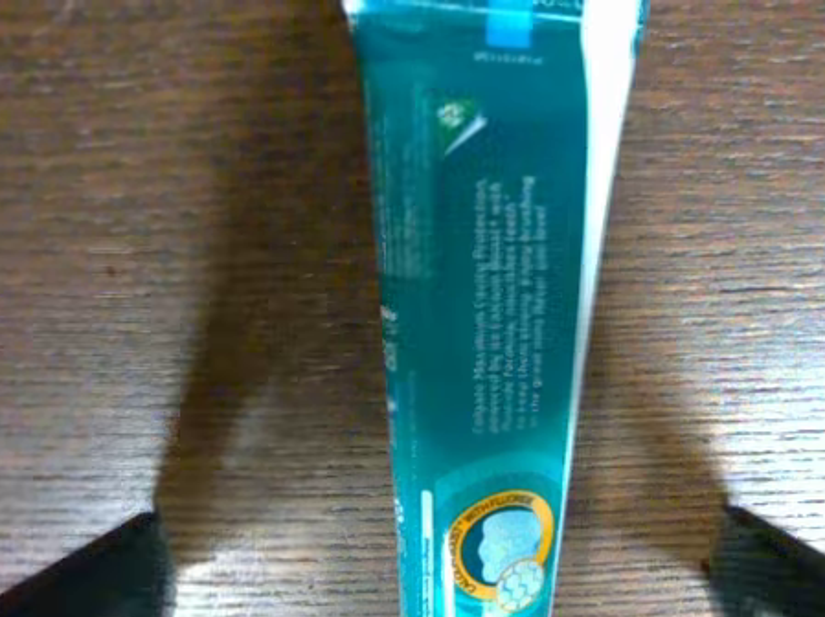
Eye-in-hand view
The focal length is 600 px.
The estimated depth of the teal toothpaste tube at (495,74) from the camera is 6 centimeters.
